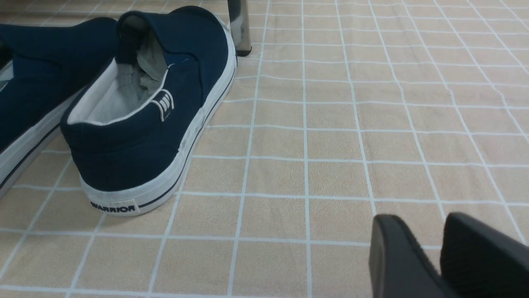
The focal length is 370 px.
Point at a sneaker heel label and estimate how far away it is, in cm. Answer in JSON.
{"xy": [124, 206], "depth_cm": 25.4}
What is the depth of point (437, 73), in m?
0.395
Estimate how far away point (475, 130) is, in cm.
33.0
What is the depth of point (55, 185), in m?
0.287
